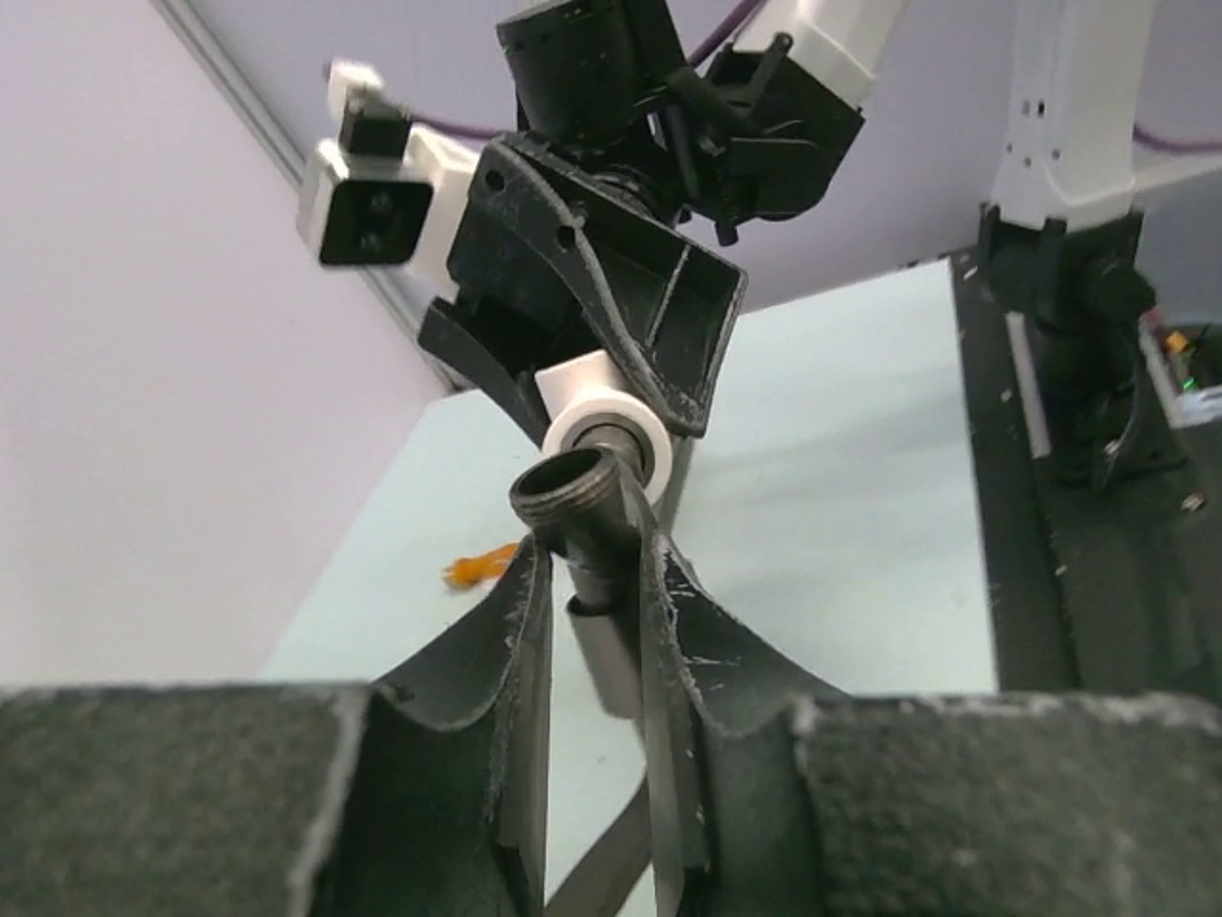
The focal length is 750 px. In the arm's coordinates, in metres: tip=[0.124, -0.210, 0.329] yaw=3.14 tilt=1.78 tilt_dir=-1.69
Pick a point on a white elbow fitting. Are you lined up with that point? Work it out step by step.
White elbow fitting: at (587, 396)
Going straight down, the gripper lands at: (608, 552)
Error right in the image: about -0.014 m
Error up in the image: about 0.084 m
Image right, in the arm's axes = (cos(yaw), sin(yaw)) = (cos(3.14), sin(3.14)) = (-1.000, 0.002)
Image up, in the arm's axes = (-sin(yaw), cos(yaw)) = (-0.002, -1.000)
Move = error right * image right + error up * image up = -0.014 * (-1.000, 0.002) + 0.084 * (-0.002, -1.000) = (0.014, -0.084) m
Goal = tip + move = (0.124, -0.210) + (0.014, -0.084) = (0.138, -0.294) m
Length of the move = sqrt(0.014^2 + (-0.084)^2) = 0.085 m
Lined up (within 0.02 m)? 0.085 >= 0.02, so no
